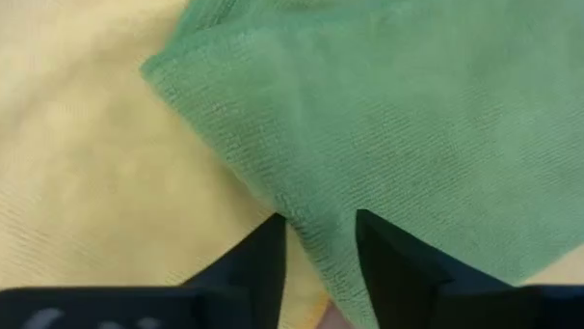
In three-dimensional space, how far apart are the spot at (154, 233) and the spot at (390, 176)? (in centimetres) 10.2 cm.
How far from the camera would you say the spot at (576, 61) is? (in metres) 0.160 m.
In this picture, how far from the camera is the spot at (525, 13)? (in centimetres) 15.3 cm.
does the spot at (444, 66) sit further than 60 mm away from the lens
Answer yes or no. Yes.
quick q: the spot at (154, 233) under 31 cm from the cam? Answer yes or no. Yes.
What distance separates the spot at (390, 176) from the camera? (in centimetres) 13.5 cm.
